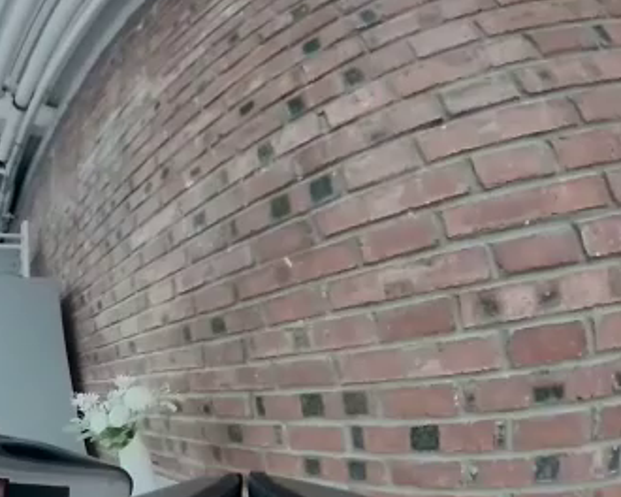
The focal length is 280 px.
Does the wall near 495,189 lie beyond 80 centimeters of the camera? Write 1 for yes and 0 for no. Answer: 0
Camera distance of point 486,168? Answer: 38.7 centimeters.
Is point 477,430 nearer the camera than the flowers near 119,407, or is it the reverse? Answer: Point 477,430.
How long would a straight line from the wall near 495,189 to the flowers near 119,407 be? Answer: 70.1 centimeters.
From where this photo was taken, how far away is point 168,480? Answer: 54.5 centimeters.
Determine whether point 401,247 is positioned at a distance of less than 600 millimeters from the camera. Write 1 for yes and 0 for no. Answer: 1
